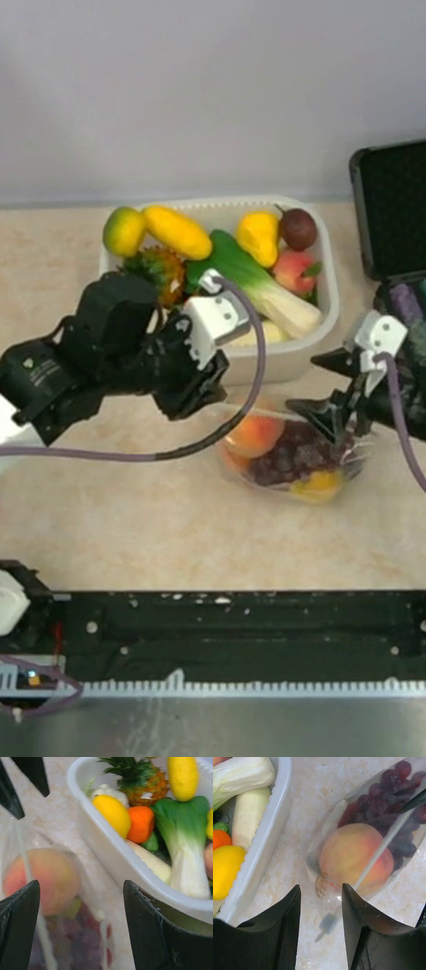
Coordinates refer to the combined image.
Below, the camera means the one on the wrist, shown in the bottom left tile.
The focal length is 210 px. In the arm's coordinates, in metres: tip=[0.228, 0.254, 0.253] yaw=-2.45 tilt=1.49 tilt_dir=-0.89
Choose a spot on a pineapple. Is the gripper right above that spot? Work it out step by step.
Pineapple: pixel (133, 778)
Going straight down, the gripper lands at: (69, 951)
Error right in the picture ≈ 0.111 m
Error up in the picture ≈ 0.295 m
Picture right, in the arm's axes = (cos(yaw), sin(yaw)) = (cos(-2.45), sin(-2.45)) = (-0.770, -0.638)
Picture up, in the arm's axes = (-sin(yaw), cos(yaw)) = (0.638, -0.770)
Move = error right · picture right + error up · picture up = 0.111 · (-0.770, -0.638) + 0.295 · (0.638, -0.770) = (0.103, -0.298) m
Goal = tip + move = (0.228, 0.254) + (0.103, -0.298) = (0.331, -0.044) m
Distance to move = √(0.103² + (-0.298)²) = 0.315 m
Lined up (within 0.02 m)? 0.315 ≥ 0.02, so no
